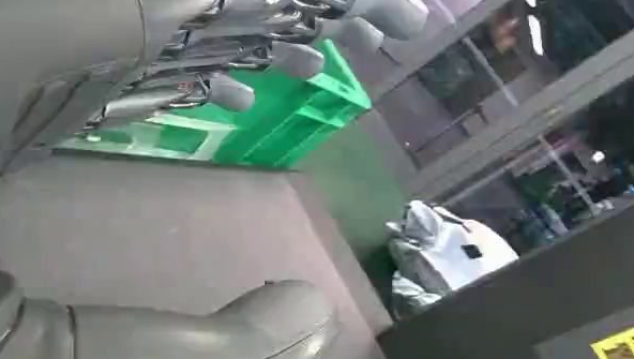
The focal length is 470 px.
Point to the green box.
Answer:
[285, 120]

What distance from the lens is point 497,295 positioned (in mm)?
325

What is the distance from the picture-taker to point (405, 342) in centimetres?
35.3

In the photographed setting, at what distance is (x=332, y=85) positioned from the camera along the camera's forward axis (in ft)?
1.151

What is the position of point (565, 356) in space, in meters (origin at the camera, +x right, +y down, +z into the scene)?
(0.159, 0.113, 0.304)

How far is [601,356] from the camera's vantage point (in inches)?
11.61

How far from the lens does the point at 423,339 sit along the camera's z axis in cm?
34.7

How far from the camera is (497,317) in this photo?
12.76 inches

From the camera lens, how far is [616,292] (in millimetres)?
293

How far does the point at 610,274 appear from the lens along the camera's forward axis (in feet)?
0.965

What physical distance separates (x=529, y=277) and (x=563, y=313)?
0.029m

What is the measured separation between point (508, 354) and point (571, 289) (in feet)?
0.197

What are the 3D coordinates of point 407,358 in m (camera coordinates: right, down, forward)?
(0.068, 0.135, 0.351)
